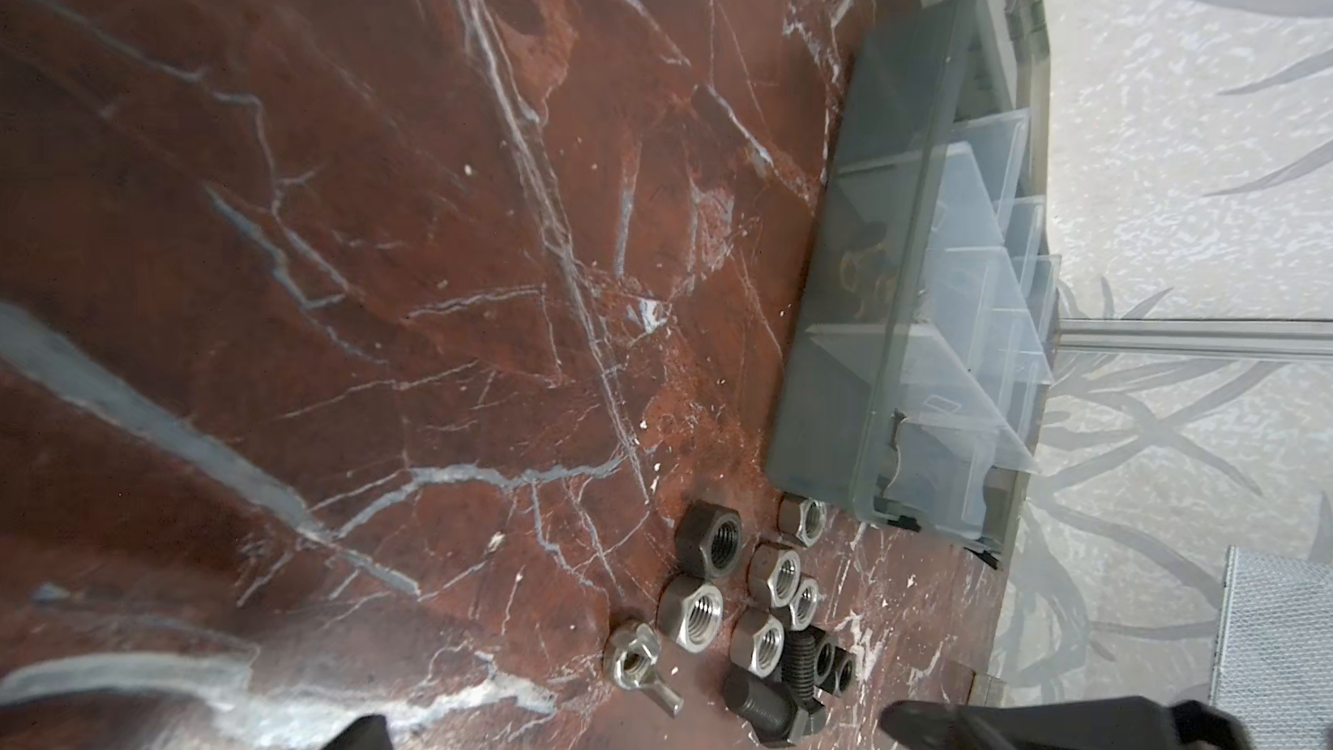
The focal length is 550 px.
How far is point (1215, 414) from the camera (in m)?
0.69
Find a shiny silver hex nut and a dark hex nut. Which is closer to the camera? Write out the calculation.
Shiny silver hex nut: at (775, 563), depth ~ 23.3 cm
Dark hex nut: at (711, 526), depth ~ 19.1 cm
Comparison: 19.1 < 23.3
Answer: dark hex nut
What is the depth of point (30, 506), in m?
0.08
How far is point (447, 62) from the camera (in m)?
0.12
